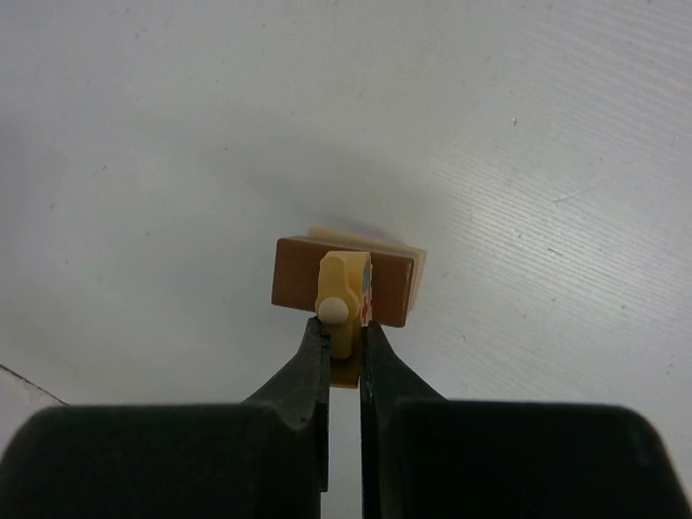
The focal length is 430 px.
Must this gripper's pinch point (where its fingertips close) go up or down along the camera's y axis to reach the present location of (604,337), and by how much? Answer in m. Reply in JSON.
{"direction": "down", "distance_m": 0.023}

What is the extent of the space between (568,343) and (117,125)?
1.125 feet

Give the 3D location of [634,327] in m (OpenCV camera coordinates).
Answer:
(0.170, 0.039, 0.253)

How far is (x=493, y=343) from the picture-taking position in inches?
10.65

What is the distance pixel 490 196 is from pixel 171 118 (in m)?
0.22

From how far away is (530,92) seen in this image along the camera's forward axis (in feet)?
0.82

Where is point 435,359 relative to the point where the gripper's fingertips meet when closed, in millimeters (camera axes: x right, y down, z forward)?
(57, 40, 131)

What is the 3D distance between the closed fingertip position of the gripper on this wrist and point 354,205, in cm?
14.4

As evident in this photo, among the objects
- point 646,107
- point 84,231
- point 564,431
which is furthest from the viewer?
point 84,231

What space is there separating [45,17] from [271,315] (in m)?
0.28

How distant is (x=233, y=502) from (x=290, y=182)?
266mm

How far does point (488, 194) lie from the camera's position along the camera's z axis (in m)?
0.26

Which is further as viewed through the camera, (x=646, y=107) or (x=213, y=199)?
(x=213, y=199)

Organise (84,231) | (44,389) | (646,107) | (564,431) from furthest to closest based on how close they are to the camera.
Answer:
(44,389) > (84,231) > (646,107) > (564,431)

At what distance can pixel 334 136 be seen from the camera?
10.90 inches

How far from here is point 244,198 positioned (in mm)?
294

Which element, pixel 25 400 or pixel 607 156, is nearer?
pixel 607 156

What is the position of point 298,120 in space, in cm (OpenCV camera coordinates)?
(-3.5, -9.4, 28.0)

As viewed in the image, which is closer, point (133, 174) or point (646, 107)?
point (646, 107)

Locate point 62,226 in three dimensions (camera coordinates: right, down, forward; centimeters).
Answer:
(-22.4, -2.8, 32.6)

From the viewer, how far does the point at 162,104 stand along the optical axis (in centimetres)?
29.9

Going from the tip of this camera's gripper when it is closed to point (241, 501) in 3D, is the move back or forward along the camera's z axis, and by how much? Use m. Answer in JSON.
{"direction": "back", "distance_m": 0.115}

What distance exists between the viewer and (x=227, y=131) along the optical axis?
29.1cm

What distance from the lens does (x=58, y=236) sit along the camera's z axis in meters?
0.33

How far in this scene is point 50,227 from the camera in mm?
329

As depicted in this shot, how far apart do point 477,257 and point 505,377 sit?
79mm

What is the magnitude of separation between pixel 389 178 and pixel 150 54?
19.2 cm
